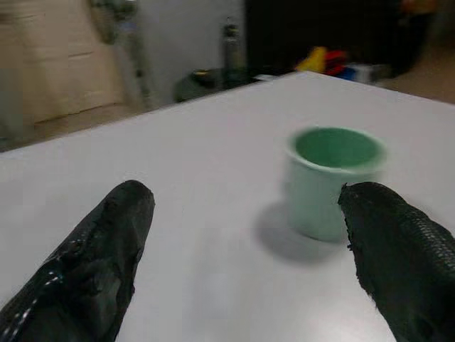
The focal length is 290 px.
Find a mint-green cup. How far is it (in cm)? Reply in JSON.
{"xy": [334, 177], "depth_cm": 23.5}
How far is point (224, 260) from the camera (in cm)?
25.9
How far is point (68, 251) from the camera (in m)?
0.062
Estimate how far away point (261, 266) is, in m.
0.251
